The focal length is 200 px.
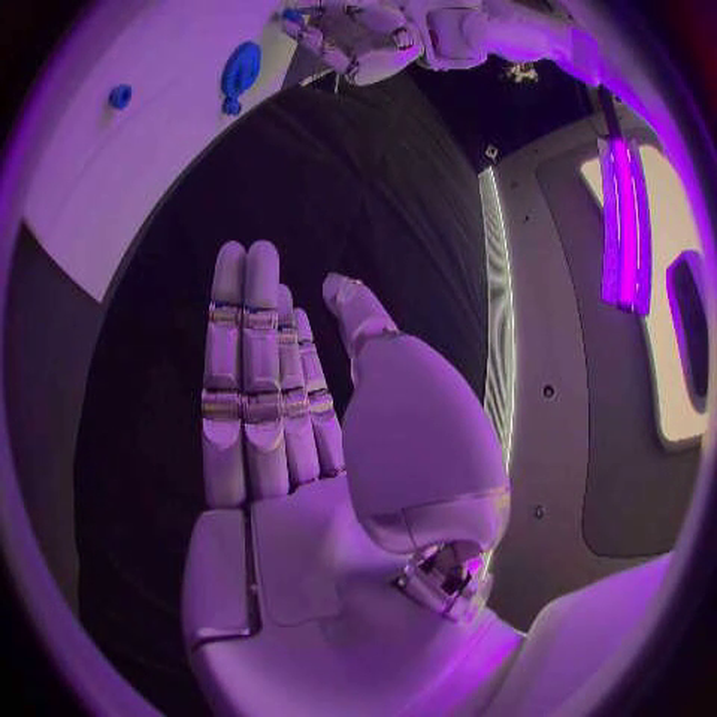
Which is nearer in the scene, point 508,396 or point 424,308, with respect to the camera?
point 424,308

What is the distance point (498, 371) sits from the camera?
5.036 ft

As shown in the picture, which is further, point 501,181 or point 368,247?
point 501,181

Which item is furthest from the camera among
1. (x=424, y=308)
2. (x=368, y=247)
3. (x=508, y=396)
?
(x=508, y=396)

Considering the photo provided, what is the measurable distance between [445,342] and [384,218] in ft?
2.267

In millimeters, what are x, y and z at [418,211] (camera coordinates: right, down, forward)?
(401, -719, 1074)

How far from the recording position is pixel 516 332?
1466mm

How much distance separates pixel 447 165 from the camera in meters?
1.466

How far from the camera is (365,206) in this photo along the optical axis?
2.645ft

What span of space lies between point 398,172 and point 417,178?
0.228 metres

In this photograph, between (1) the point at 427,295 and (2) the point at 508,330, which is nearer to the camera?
(1) the point at 427,295

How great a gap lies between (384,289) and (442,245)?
70.9 cm

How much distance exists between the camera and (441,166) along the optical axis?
4.512ft

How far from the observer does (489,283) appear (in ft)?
5.875

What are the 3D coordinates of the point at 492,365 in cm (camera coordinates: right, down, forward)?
(127.2, 5.5, 159.3)

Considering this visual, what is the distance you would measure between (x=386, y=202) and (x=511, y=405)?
157.0 cm

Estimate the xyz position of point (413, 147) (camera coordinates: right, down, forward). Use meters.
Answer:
(0.429, -1.219, 1.113)

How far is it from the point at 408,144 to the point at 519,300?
1.458 m

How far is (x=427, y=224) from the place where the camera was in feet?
3.693

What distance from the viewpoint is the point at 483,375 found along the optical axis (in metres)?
1.563

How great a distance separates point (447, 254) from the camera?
1.264m

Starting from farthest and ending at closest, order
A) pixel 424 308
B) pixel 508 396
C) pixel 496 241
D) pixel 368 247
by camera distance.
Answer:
pixel 496 241 > pixel 508 396 > pixel 424 308 > pixel 368 247

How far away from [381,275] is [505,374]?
4.641 feet
